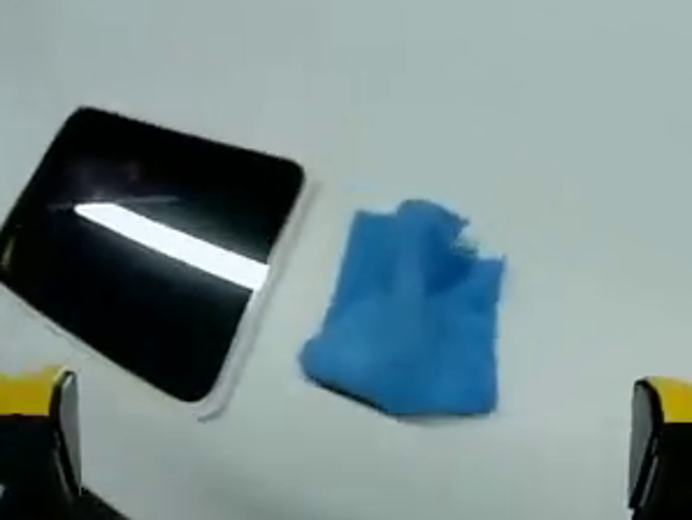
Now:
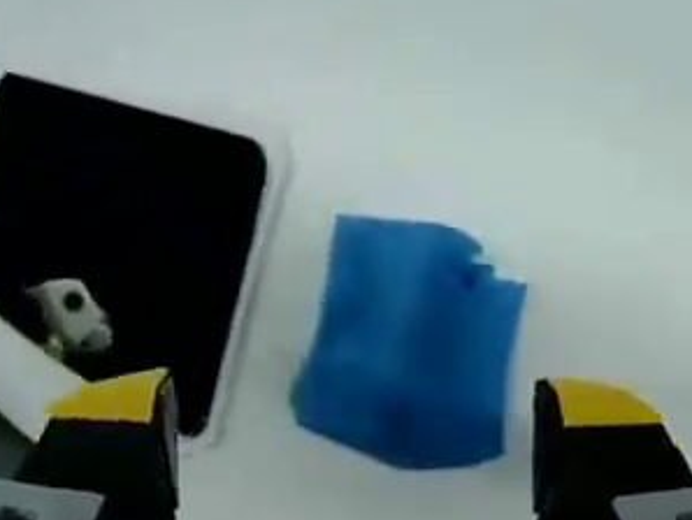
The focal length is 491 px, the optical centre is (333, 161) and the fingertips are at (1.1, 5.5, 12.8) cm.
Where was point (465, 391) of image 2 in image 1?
[457, 349]
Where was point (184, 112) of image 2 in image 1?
[236, 141]
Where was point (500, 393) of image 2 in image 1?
[489, 352]
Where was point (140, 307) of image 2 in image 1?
[163, 286]
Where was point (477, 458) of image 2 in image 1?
[468, 412]
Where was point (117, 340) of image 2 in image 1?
[135, 309]
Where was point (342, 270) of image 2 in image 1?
[356, 249]
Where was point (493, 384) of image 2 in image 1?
[481, 344]
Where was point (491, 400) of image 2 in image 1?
[480, 358]
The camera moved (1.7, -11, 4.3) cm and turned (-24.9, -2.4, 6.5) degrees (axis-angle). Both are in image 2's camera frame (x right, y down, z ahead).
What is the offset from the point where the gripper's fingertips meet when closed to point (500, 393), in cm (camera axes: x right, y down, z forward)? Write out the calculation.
Match in image 1: (489, 352)
Lens distortion: large, but it has little effect on this depth
Corrected for the turn = (489, 352) rotated by (24.9, 2.4, -6.5) degrees = (510, 112)
Shift in y = 112 − 393 = -281 px
Pixels from centre = 112 − 161 = -49 px
Depth = (focal length × move down − pixels from centre × move ahead) ÷ shift = (491 × (-11) − (-49) × 4.3) ÷ (-281) = (-5401 − (-210.7)) ÷ (-281) = -5190.3 ÷ (-281) = 18.5 cm
Right of the camera ≈ 7.2 cm
Down from the camera ≈ 10.0 cm
From the fingertips = (right, down, depth) − fingertips = (7.2, 10.0, 18.5) − (1.1, 5.5, 12.8) = (6.1, 4.5, 5.7) cm
Between the fingers? no
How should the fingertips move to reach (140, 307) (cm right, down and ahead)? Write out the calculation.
Match in image 1: (163, 286)
Lens distortion: large, but it has little effect on this depth
Corrected for the turn = (163, 286) rotated by (24.9, 2.4, -6.5) degrees = (192, 86)
Shift in y = 86 − 307 = -221 px
Pixels from centre = 86 − 161 = -75 px
Depth = (focal length × move down − pixels from centre × move ahead) ÷ shift = (491 × (-11) − (-75) × 4.3) ÷ (-221) = (-5401 − (-322.5)) ÷ (-221) = -5078.5 ÷ (-221) = 23.0 cm
Right of the camera ≈ -9.9 cm
Down from the camera ≈ 7.5 cm
From the fingertips = (right, down, depth) − fingertips = (-9.9, 7.5, 23.0) − (1.1, 5.5, 12.8) = (-11.0, 2.0, 10.2) cm
Between the fingers? no
